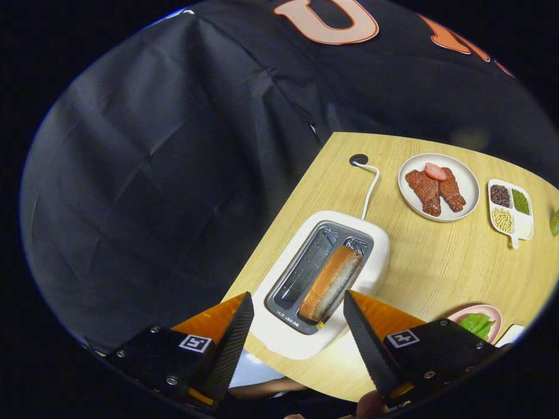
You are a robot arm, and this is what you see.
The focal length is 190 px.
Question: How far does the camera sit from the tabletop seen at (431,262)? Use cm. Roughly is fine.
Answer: The depth is 26 cm.

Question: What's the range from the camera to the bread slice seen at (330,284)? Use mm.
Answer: Around 153 mm.

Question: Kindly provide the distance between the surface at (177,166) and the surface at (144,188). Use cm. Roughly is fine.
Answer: Just about 15 cm.

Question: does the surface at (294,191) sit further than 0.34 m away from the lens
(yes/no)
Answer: yes

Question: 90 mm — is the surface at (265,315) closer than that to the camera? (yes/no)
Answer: no

